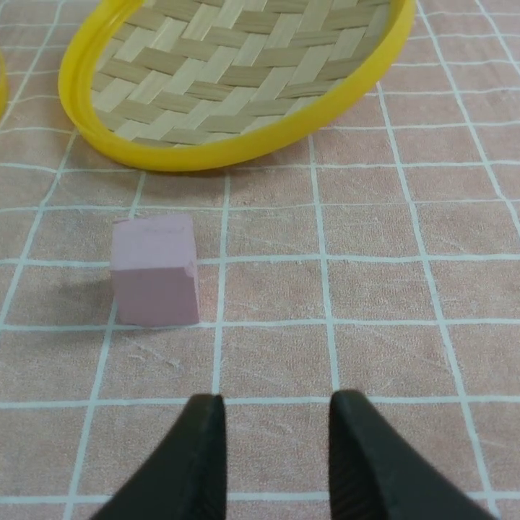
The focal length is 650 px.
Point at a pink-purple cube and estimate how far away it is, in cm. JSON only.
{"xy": [152, 257], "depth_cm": 26.5}
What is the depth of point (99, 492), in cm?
23.0
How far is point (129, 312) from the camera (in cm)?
27.8
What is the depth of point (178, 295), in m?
0.27
